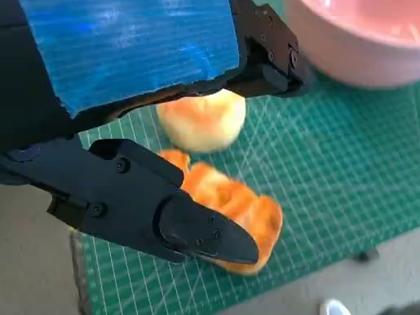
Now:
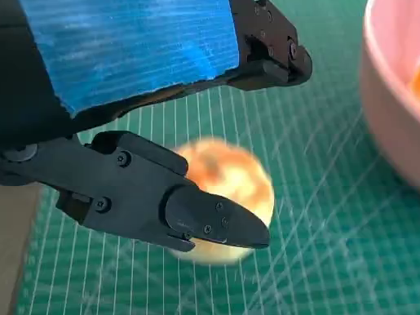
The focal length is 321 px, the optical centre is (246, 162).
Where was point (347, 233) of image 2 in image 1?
[295, 117]
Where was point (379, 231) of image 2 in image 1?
[315, 113]
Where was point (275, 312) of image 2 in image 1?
[259, 168]
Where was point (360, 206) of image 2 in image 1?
[301, 100]
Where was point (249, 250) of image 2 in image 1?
[232, 137]
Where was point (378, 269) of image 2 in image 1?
[319, 134]
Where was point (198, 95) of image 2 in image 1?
hidden
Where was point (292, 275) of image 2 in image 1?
[265, 147]
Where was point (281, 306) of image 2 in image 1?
[262, 165]
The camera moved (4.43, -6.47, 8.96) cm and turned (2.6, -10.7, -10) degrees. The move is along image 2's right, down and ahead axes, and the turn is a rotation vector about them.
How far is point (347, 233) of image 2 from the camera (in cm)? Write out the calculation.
Same point in image 1: (295, 117)
Lens distortion: small
Without the rotation = (295, 117) rotated by (-2.6, 10.7, 10) degrees = (364, 145)
Disparity in y = 145 − 233 = -88 px
Pixels from centre = 145 − 162 = -17 px
Depth = (focal length × move down − pixels from centre × move ahead) ÷ disparity = (321 × (-6.47) − (-17) × 8.96) ÷ (-88) = (-2076.87 − (-152.32)) ÷ (-88) = -1924.55 ÷ (-88) = 21.9 cm
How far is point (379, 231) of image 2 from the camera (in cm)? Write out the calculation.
Same point in image 1: (315, 113)
Lens distortion: small
Without the rotation = (315, 113) rotated by (-2.6, 10.7, 10) degrees = (387, 144)
Disparity in y = 144 − 231 = -87 px
Pixels from centre = 144 − 162 = -18 px
Depth = (focal length × move down − pixels from centre × move ahead) ÷ disparity = (321 × (-6.47) − (-18) × 8.96) ÷ (-87) = (-2076.87 − (-161.28)) ÷ (-87) = -1915.59 ÷ (-87) = 22.0 cm
